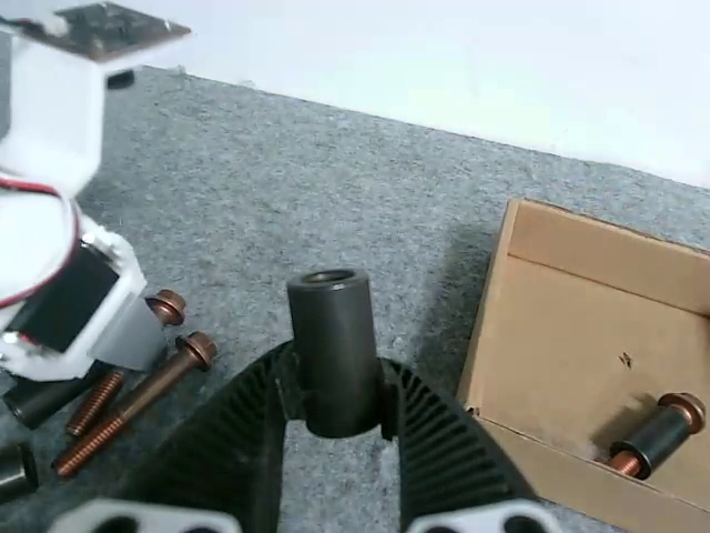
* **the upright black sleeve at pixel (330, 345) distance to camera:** 4.1 inches
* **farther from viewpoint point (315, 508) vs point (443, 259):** point (443, 259)
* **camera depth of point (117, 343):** 7.0 inches
